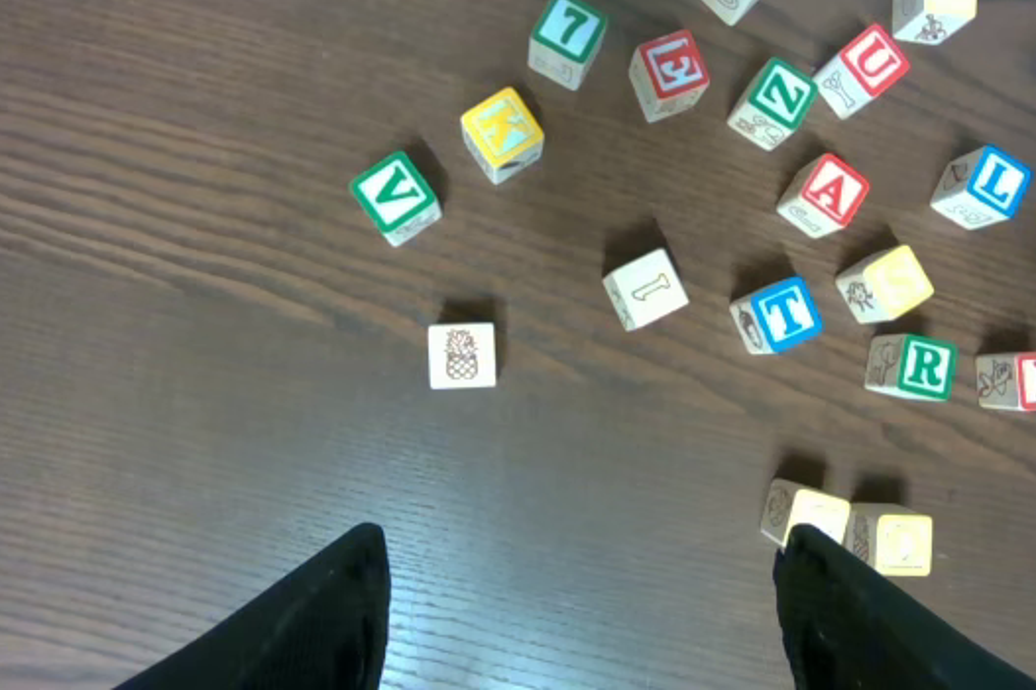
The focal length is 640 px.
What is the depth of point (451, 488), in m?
0.324
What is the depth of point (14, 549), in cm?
29.8
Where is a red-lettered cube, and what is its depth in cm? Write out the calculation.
Pixel: (830, 189)
Endpoints: (802, 228), (847, 166)
Apparent size = sqrt((847 - 802)^2 + (228 - 166)^2) = 77 px
Real size ≈ 3.8 cm
Depth = focal length * real size / apparent size = 640 * 3.8 / 77 = 31.6 cm
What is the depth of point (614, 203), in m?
0.342
